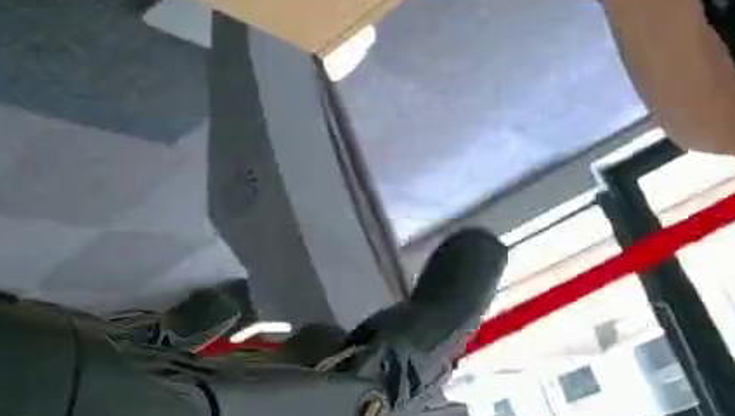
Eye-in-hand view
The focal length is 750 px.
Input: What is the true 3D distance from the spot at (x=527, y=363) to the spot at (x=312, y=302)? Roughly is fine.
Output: About 2.7m apart.
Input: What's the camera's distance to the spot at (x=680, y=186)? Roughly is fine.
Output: The depth is 3.5m.
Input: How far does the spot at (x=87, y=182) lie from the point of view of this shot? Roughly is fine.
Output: Roughly 2.2m.
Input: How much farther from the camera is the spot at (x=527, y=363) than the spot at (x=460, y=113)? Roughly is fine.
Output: It's 1.1m farther away.
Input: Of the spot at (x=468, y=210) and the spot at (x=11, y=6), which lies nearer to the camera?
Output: The spot at (x=11, y=6) sits closer.
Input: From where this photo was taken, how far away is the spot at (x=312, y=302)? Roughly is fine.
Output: Depth: 1.3m.
